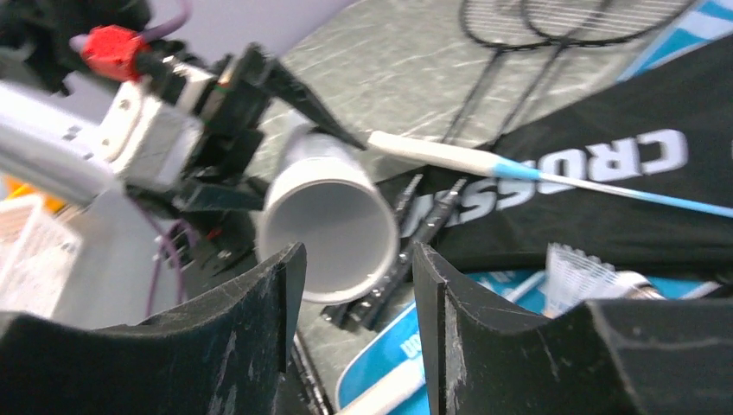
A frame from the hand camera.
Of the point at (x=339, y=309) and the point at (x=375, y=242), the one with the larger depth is the point at (x=339, y=309).
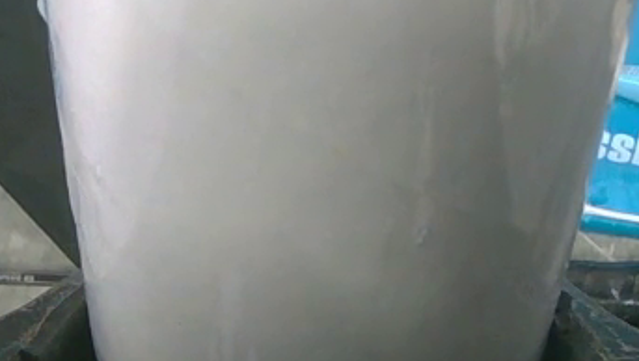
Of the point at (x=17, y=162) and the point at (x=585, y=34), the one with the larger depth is the point at (x=17, y=162).
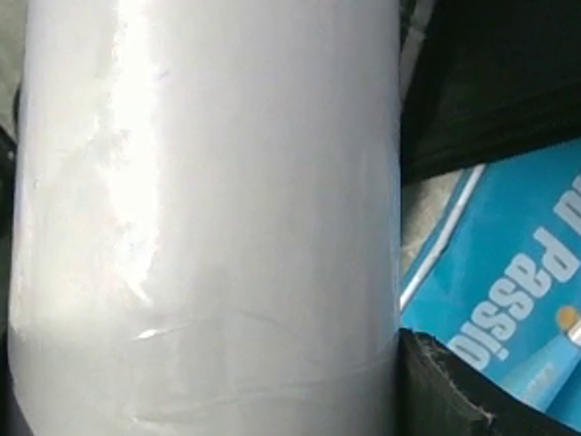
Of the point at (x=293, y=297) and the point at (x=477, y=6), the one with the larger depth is the point at (x=477, y=6).
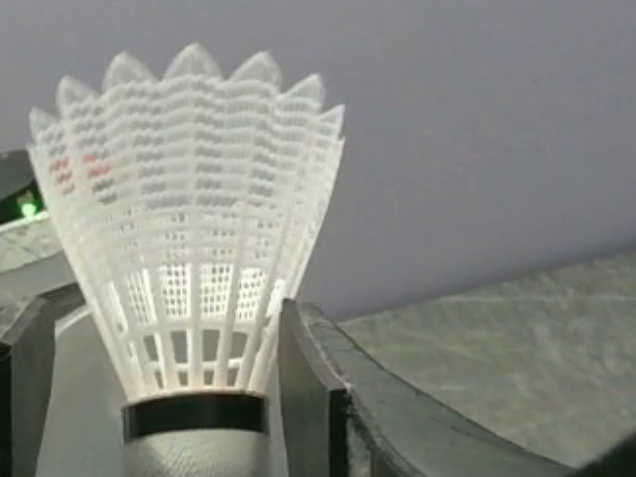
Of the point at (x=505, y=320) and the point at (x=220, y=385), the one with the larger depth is the point at (x=505, y=320).
